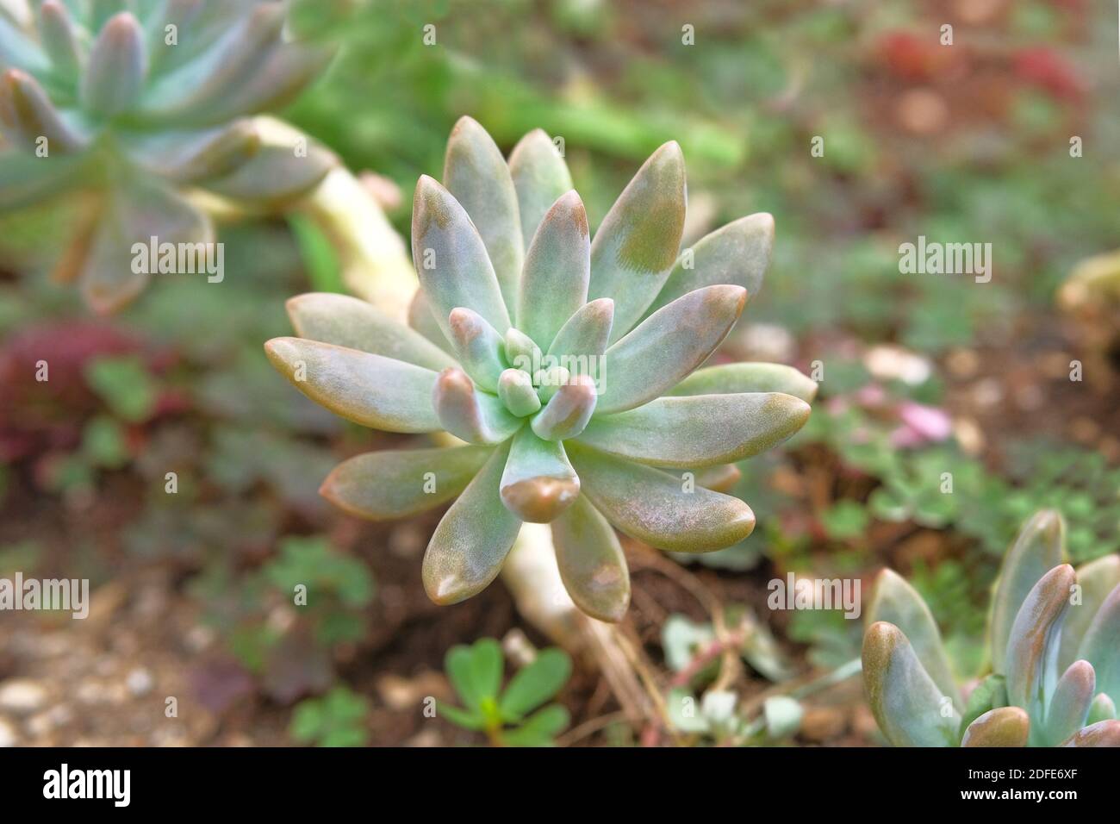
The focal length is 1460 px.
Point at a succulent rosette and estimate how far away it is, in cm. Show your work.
Position in the image: (552, 373)
Edge pixels: (265, 346), (812, 391)
Apparent span = √((812 − 265)² + (391 − 346)²) = 549 px
Real span ≈ 9.1 cm
Depth = focal length × real span / apparent span = 1460 × 9.1 / 549 = 24.2 cm
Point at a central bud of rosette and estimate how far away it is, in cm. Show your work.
Position in the image: (510, 386)
Edge pixels: (444, 369), (594, 410)
Apparent span = √((594 − 444)² + (410 − 369)²) = 156 px
Real span ≈ 2.5 cm
Depth = focal length × real span / apparent span = 1460 × 2.5 / 156 = 23.4 cm
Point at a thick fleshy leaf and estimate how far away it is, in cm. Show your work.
Position in the image: (698, 428)
Edge pixels: (581, 440), (807, 417)
Apparent span = √((807 − 581)² + (440 − 417)²) = 227 px
Real span ≈ 3.7 cm
Depth = focal length × real span / apparent span = 1460 × 3.7 / 227 = 23.8 cm
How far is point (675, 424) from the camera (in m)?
0.24
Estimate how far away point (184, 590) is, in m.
0.36
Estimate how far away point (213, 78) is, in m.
0.29
